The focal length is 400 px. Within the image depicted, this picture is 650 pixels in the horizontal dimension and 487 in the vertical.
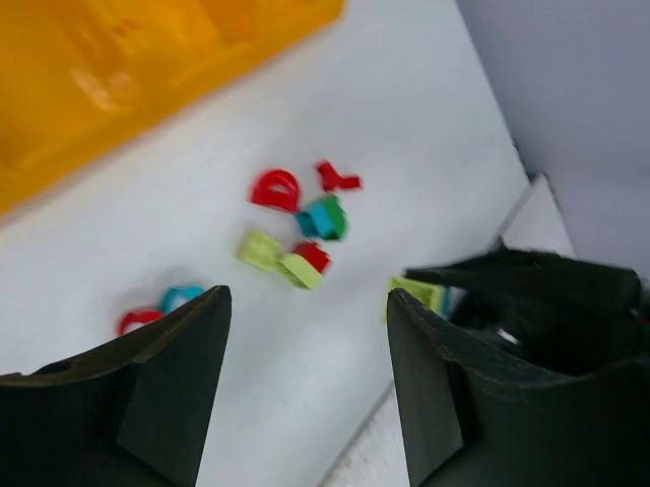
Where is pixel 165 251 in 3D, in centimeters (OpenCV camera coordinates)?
(-13.8, 0.1, 35.0)

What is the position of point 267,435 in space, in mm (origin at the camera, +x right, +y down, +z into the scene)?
(-55, 193, 410)

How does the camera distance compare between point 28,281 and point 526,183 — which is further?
point 526,183

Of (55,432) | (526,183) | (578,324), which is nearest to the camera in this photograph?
(55,432)

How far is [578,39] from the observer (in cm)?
56.1

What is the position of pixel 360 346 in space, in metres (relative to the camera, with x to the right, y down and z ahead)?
(0.047, 0.117, 0.482)

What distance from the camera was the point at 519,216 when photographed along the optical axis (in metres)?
0.690

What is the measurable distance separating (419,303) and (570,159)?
714mm

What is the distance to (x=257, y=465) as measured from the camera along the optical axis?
0.403 m

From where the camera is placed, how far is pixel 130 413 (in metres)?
0.074

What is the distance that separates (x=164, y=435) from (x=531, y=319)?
236mm

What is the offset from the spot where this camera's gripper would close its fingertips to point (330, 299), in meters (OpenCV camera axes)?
(0.016, 0.040, 0.307)

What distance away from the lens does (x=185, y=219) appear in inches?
14.17

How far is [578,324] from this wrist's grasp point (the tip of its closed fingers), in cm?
16.6

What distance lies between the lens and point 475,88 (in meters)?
0.618

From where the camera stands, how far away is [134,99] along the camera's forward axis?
295 millimetres

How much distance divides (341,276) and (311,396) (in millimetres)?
139

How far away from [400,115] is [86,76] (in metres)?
0.361

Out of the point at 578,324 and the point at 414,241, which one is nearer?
the point at 578,324

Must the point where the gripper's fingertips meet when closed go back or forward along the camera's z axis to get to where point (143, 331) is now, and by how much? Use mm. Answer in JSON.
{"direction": "back", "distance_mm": 51}

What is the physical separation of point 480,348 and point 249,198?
33.4 centimetres

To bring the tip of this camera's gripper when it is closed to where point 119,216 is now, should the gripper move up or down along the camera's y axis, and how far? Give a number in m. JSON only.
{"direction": "up", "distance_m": 0.045}

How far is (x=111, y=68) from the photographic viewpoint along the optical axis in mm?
294

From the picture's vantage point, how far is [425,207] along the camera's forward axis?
0.549m

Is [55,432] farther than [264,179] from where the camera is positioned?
No

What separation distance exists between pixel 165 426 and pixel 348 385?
40.7 cm

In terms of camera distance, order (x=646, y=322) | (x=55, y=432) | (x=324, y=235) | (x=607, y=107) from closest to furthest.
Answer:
(x=55, y=432)
(x=646, y=322)
(x=324, y=235)
(x=607, y=107)
